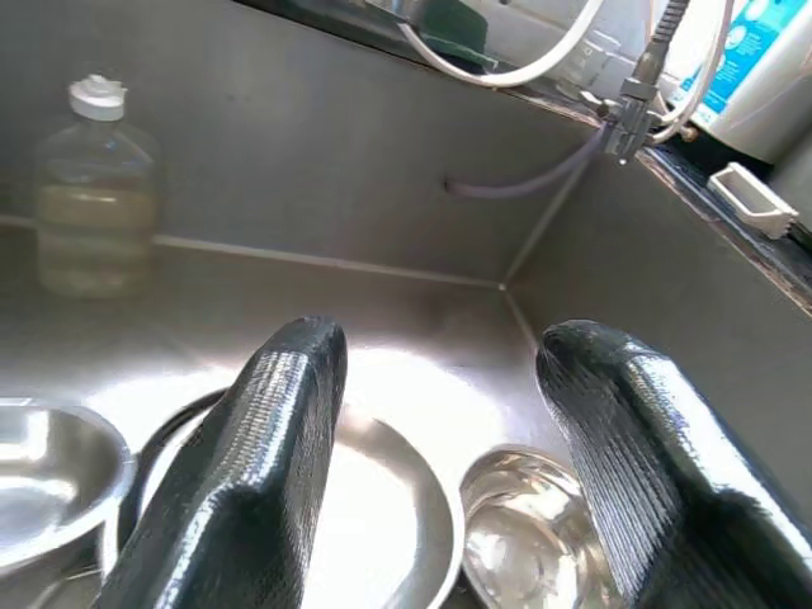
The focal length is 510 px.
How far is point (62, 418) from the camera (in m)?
0.295
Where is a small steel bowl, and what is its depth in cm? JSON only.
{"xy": [66, 462], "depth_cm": 29.0}
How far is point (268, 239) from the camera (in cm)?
49.0
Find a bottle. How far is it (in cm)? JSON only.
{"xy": [97, 168], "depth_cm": 33.6}
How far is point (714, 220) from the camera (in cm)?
41.0
